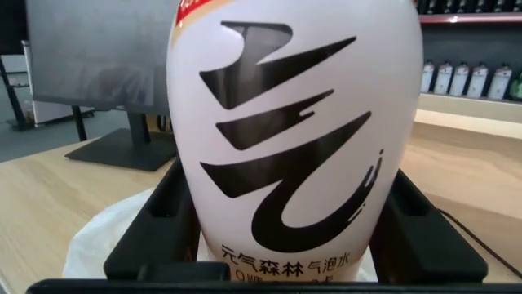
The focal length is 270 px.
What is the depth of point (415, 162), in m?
0.466
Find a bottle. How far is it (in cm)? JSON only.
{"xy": [294, 139], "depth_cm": 5.8}
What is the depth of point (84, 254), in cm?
24.6
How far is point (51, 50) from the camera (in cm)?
57.9
